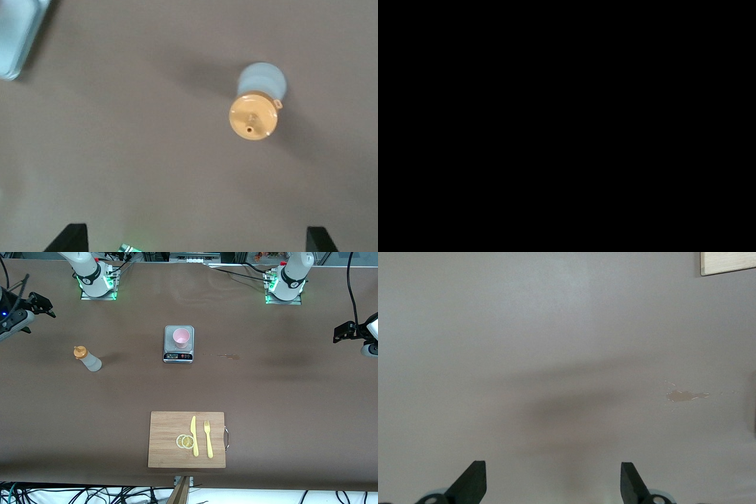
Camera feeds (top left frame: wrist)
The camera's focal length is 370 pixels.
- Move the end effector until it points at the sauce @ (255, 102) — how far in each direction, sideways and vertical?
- Right: 1.8 inches / up: 1.1 inches.
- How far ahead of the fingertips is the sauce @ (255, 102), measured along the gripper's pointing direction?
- 9.7 inches.
